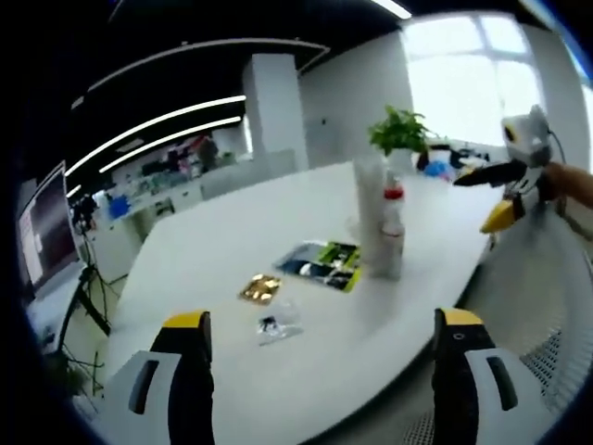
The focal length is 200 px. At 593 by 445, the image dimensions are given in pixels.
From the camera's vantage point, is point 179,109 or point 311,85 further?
point 179,109

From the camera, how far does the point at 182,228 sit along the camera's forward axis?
65.4cm

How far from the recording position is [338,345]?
0.667 feet

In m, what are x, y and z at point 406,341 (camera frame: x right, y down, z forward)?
(0.106, 0.134, 0.187)

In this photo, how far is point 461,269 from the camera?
0.267 meters

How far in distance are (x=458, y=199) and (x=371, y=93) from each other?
2.448m

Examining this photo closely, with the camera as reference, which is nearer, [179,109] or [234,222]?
[234,222]

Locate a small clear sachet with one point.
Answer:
(276, 326)

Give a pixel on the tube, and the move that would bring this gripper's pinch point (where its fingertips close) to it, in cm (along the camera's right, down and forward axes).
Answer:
(371, 209), offset (7.4, -7.6, 12.7)

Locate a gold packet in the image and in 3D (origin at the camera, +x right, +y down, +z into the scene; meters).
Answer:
(261,288), at (-0.092, 0.102, 0.312)

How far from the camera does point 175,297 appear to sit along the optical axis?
0.302 meters

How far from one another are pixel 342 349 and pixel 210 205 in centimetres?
92.7

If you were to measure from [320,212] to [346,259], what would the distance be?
9.94 inches

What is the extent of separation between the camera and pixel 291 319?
0.816ft

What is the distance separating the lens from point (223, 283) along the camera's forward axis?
0.334m

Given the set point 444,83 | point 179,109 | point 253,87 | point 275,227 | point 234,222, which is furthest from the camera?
point 179,109

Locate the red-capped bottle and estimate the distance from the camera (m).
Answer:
(395, 233), 0.250 m

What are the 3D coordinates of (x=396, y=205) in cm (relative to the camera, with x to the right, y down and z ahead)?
(10.6, -3.1, 24.6)

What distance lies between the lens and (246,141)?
4.531 metres

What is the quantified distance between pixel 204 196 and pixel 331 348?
1.274 metres

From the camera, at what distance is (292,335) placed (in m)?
0.225
